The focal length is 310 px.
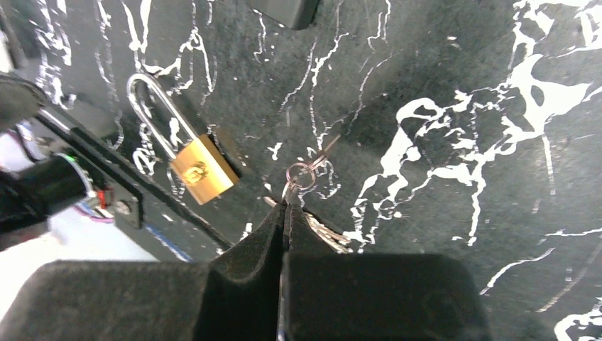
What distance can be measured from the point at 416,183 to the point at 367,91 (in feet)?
0.195

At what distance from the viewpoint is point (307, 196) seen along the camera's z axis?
0.222 metres

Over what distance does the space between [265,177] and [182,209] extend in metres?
0.139

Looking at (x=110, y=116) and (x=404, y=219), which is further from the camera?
(x=110, y=116)

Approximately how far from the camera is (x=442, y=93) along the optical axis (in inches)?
5.74

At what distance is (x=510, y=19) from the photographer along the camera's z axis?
4.75 inches

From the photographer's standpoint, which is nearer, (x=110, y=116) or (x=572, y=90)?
(x=572, y=90)

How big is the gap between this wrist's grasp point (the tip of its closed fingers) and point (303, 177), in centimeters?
6.9

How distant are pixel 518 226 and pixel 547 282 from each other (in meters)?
0.039

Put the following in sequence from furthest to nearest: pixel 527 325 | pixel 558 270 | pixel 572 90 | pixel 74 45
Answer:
pixel 74 45, pixel 527 325, pixel 558 270, pixel 572 90

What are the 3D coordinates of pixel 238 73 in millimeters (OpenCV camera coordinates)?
(-41, -65, 199)

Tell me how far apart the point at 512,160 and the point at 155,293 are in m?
0.163

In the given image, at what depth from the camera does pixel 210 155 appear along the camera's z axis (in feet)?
0.769

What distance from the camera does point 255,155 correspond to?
0.228 meters

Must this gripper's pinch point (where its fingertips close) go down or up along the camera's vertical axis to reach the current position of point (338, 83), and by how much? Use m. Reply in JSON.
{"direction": "up", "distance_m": 0.067}

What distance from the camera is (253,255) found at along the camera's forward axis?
0.082 metres

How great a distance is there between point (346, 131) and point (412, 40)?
60 millimetres

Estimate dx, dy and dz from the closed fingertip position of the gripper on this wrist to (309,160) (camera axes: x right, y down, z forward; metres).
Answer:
(0.013, -0.027, 0.056)

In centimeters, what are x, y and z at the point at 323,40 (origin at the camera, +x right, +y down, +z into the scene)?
(1.1, -7.0, 16.1)

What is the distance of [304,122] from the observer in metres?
0.192

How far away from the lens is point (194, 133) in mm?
238

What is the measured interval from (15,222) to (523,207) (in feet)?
1.392

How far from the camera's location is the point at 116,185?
36.1 centimetres

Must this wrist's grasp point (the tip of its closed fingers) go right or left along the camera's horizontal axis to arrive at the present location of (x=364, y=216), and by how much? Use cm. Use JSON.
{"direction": "right", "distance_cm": 5.0}

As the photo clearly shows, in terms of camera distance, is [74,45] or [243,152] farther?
[74,45]

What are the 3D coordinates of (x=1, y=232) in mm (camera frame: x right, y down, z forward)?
(-285, 56, 290)

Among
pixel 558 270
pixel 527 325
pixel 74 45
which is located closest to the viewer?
pixel 558 270
